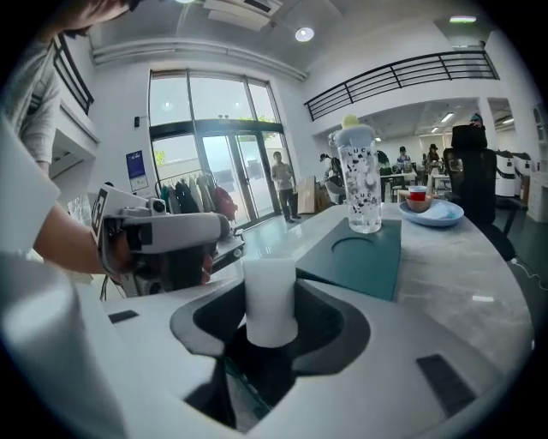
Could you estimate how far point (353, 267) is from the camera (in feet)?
0.531

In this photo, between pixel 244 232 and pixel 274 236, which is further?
pixel 244 232

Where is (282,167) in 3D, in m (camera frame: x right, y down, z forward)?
(0.215, -1.051, 2.641)

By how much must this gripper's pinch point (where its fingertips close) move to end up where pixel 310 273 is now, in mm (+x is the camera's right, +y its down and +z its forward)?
(62, 30, 70)

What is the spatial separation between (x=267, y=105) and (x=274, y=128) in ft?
2.799

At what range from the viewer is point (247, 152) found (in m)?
3.065

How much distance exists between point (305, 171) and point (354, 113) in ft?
7.665

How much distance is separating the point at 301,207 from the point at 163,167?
3296 millimetres

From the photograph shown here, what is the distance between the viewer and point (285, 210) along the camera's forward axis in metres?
3.047

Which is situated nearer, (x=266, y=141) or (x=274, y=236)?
(x=274, y=236)

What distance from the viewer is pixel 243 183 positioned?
10.104 ft

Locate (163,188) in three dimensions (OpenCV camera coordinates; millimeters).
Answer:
(-1815, -479, 1742)

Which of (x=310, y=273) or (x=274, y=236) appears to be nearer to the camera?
(x=310, y=273)

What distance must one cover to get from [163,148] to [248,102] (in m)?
2.605

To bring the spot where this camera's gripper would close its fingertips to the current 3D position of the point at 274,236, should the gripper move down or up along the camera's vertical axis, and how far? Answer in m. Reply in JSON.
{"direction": "down", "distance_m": 0.320}

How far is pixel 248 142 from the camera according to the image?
306.9cm

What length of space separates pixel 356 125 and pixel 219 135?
3258mm

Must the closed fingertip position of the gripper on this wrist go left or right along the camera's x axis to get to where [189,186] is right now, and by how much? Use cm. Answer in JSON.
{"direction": "left", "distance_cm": 137.0}

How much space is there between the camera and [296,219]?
119.74 inches

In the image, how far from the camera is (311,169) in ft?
13.502

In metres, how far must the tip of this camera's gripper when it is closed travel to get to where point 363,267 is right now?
0.142

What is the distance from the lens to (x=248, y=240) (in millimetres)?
2571

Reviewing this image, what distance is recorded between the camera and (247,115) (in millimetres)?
2944

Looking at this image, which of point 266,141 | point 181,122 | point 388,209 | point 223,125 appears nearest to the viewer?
point 388,209

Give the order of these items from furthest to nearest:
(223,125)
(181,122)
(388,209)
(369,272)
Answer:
1. (223,125)
2. (181,122)
3. (388,209)
4. (369,272)

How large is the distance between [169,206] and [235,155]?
1871mm

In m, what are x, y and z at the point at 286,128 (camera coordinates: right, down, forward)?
(0.417, -2.734, 3.516)
